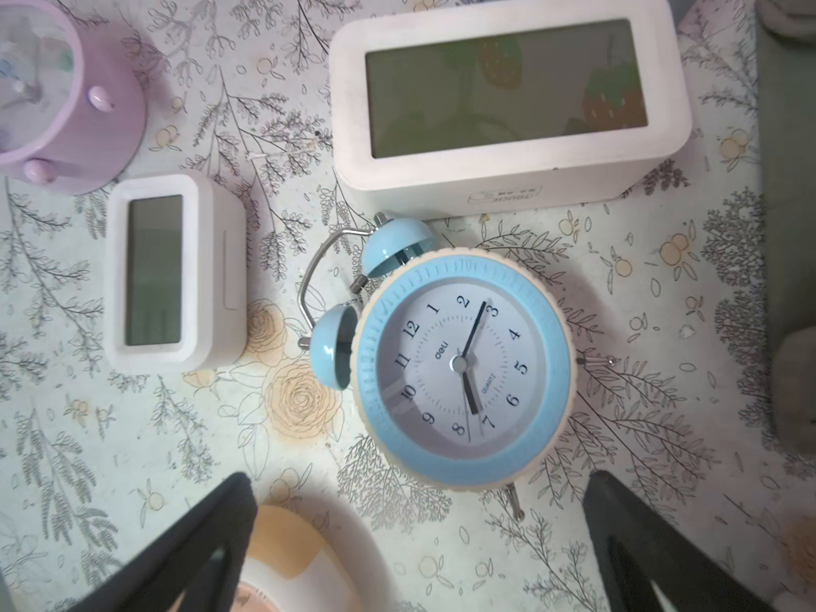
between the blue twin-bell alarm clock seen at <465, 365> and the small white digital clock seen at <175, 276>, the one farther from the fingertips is the small white digital clock.
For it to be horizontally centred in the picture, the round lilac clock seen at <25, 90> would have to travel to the right.
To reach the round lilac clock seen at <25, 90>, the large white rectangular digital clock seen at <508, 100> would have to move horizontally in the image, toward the left.
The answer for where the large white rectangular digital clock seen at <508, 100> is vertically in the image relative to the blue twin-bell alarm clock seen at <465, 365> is up.
